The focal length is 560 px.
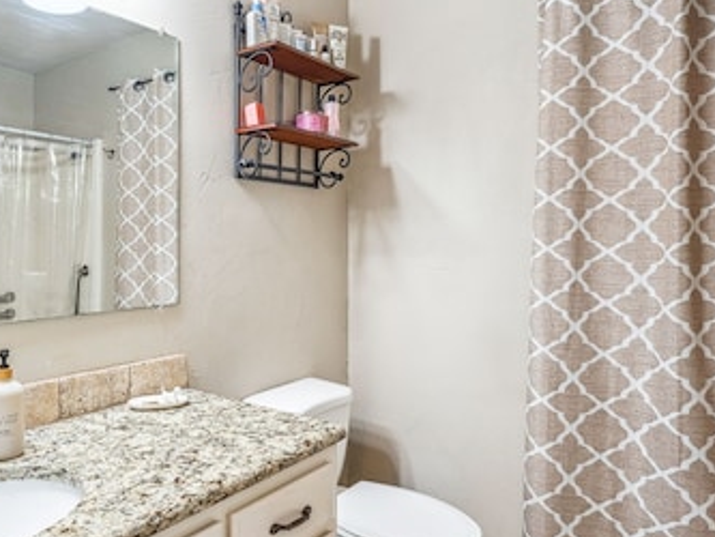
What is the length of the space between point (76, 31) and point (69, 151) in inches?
11.6

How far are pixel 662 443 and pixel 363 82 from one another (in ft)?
5.10

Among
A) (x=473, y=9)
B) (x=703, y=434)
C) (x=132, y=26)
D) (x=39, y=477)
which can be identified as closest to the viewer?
(x=39, y=477)

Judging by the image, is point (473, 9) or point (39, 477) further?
point (473, 9)

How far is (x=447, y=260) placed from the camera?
82.5 inches

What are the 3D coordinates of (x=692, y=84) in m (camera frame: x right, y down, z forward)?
(0.90, -0.51, 1.68)

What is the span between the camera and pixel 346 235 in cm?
229

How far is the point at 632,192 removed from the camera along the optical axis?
5.71ft

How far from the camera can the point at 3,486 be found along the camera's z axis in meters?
0.94

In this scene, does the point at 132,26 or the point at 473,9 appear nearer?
the point at 132,26

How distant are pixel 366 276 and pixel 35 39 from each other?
4.73 ft

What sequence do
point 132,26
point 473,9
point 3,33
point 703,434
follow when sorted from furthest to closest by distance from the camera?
1. point 473,9
2. point 703,434
3. point 132,26
4. point 3,33

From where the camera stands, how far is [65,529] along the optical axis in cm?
75

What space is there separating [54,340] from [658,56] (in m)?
1.77

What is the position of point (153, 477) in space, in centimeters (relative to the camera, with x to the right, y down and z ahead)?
(-36, 36, 94)

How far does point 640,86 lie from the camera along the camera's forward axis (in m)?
1.72

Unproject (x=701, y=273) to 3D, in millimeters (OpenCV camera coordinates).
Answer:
(916, 11, 1691)

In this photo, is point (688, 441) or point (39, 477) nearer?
point (39, 477)

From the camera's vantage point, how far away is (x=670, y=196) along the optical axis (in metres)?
1.67

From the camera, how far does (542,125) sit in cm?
184

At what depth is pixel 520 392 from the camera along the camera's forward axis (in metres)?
1.98

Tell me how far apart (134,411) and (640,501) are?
4.72 feet

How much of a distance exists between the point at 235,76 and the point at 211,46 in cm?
12
